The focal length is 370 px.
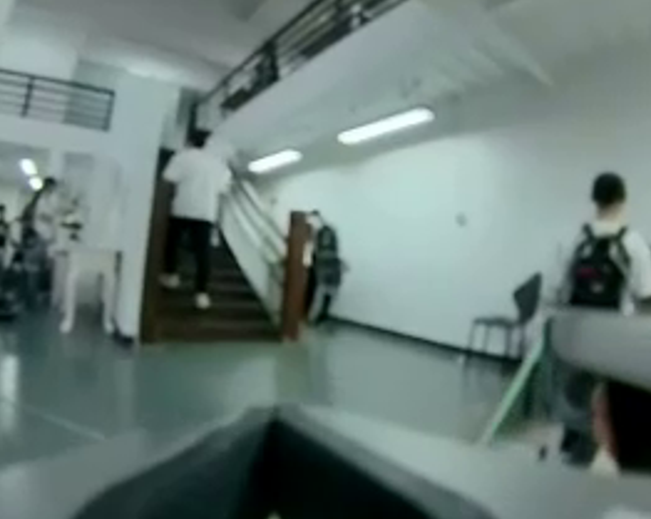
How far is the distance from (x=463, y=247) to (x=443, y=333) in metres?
0.878

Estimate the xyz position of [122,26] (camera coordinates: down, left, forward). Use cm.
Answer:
(-395.4, 333.5, 500.5)

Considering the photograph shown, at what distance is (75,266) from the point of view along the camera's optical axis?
8.664ft

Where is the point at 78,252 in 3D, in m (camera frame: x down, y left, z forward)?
(-0.031, 2.011, 2.658)

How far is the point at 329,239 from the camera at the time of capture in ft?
14.008

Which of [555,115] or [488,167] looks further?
[488,167]

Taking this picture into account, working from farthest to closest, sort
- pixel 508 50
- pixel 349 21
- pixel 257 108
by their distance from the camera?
pixel 257 108 → pixel 349 21 → pixel 508 50

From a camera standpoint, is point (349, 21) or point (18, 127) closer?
point (349, 21)

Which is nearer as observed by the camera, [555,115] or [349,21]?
[555,115]

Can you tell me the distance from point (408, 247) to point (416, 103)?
1592mm

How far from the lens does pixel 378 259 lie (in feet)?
14.367

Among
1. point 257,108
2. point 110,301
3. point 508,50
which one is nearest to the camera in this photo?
point 508,50

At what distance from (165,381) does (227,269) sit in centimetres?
218.3

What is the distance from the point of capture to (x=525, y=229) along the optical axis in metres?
3.152

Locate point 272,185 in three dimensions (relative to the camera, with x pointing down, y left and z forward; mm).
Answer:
(-1166, 822, 5713)

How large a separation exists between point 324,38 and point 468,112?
1700mm

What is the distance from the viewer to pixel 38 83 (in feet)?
14.624

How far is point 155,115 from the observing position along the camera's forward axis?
264.7 centimetres

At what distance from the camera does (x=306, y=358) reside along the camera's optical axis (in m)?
2.941

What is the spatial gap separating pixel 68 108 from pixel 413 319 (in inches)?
232.74

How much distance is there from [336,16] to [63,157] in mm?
4722

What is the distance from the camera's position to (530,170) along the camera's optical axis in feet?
10.185

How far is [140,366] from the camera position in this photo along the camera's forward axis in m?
2.185
